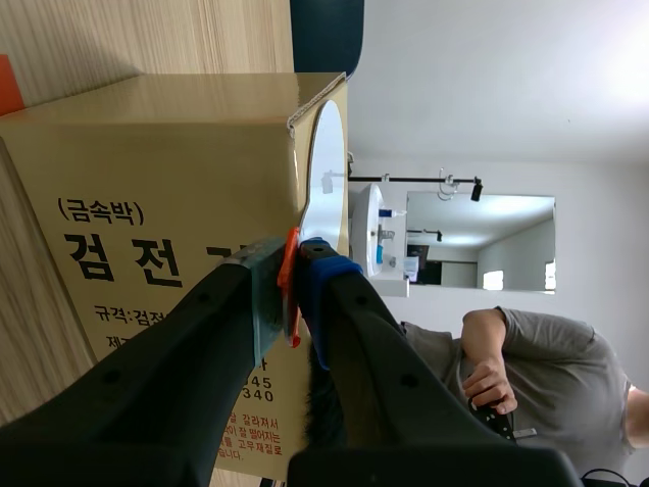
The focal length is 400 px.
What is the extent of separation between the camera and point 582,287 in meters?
2.271

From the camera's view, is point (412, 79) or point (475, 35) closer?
point (475, 35)

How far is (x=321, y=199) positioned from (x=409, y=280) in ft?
8.472

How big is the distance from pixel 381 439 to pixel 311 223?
0.282ft

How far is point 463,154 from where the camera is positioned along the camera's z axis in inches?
93.63

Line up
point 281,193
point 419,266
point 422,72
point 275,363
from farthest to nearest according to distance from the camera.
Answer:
point 419,266
point 422,72
point 275,363
point 281,193

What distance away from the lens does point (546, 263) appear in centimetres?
238.7

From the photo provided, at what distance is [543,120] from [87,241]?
2.176 m

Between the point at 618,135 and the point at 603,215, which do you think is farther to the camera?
the point at 603,215

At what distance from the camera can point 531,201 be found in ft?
7.921

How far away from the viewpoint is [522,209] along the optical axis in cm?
252.1

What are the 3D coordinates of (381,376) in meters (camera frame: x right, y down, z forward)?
(0.009, 0.022, 0.067)

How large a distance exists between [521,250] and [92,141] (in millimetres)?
2900

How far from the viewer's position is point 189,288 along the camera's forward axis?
5.71 inches

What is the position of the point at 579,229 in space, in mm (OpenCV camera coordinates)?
(1502, -85, 2304)

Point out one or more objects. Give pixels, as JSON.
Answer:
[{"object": "disc", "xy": [327, 173]}]

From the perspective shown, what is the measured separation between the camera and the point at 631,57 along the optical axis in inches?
55.31

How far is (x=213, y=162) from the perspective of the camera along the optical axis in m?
0.117
